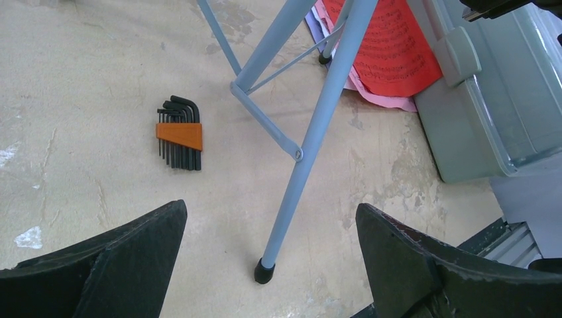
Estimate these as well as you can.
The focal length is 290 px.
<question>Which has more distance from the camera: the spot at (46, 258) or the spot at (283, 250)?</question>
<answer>spot at (283, 250)</answer>
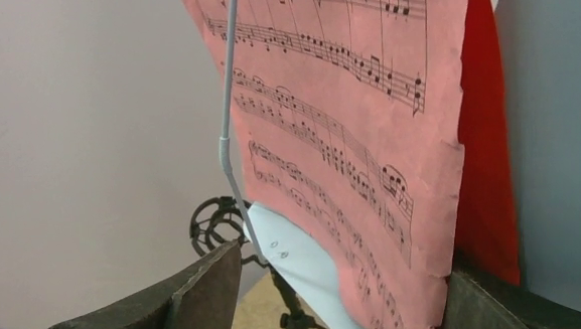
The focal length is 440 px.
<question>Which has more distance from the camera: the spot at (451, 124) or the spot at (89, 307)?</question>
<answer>spot at (89, 307)</answer>
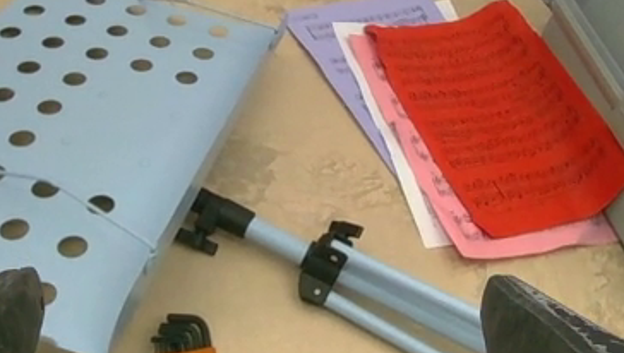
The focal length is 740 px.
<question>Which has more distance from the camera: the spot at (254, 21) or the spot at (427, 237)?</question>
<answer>spot at (254, 21)</answer>
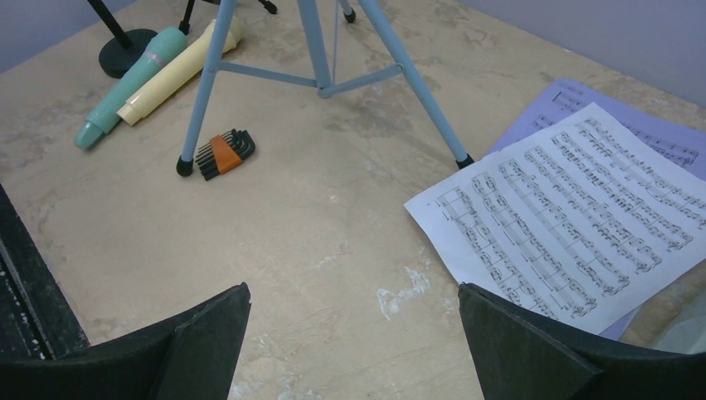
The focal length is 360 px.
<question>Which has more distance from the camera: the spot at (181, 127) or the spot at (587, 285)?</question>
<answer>spot at (181, 127)</answer>
